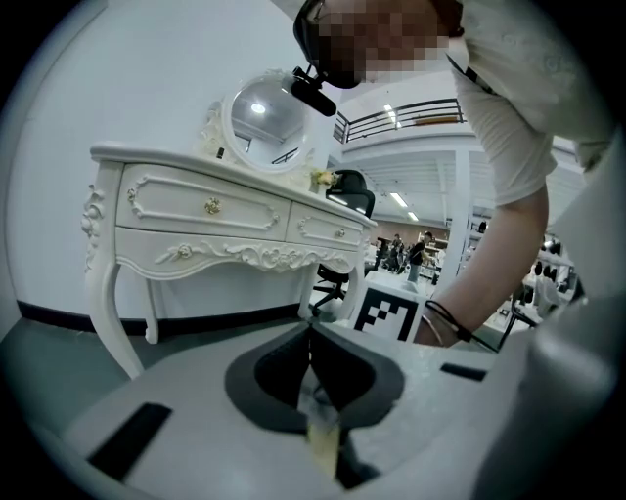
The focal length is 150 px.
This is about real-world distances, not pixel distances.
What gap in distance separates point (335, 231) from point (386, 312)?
16.93 inches

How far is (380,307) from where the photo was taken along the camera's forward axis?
0.129 metres

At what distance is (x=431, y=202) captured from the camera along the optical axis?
3901mm

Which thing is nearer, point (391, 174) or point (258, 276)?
point (258, 276)

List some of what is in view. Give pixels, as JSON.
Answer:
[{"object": "round mirror", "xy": [264, 111]}]

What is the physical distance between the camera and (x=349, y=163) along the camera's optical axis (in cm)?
315.6

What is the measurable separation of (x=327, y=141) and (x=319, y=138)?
0.088m

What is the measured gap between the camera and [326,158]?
37.85 inches

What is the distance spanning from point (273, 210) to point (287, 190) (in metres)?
0.064

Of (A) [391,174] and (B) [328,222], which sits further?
(A) [391,174]

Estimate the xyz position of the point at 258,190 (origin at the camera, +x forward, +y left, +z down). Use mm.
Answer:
(333, 131, -145)

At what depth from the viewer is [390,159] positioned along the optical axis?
8.237ft

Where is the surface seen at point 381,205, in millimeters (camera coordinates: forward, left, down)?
(5042, -2571, -1657)

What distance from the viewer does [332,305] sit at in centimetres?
138.2

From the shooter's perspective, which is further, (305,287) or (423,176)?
(423,176)

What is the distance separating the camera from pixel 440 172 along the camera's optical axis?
234.0 cm

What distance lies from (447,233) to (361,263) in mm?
6454

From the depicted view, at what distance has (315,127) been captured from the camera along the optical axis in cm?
82.5
